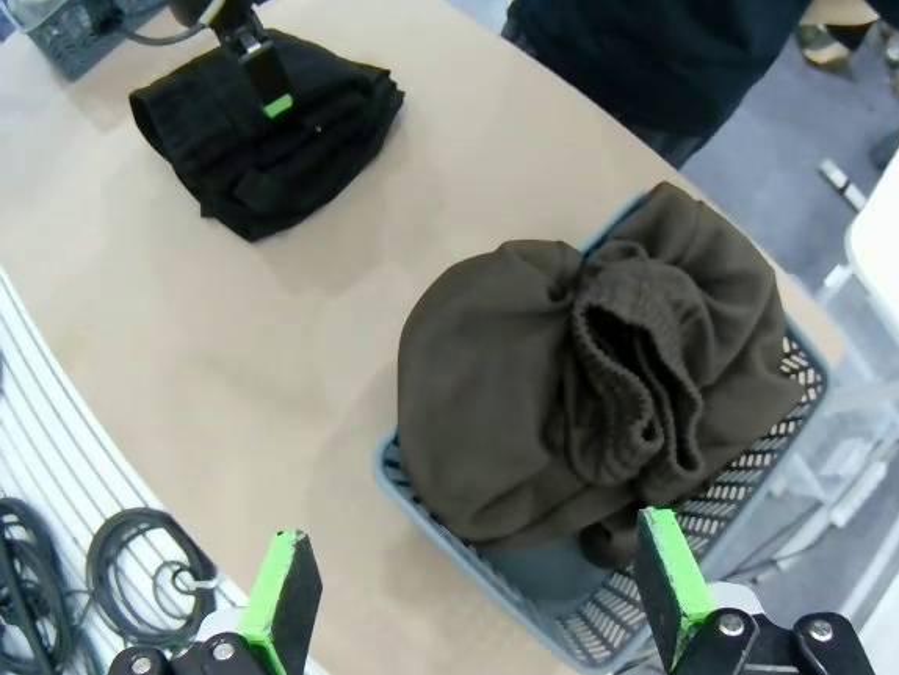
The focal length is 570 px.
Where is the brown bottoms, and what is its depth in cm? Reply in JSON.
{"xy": [581, 382], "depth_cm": 37.8}
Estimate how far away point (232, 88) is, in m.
0.434
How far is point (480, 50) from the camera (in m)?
0.569
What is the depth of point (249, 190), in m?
0.433
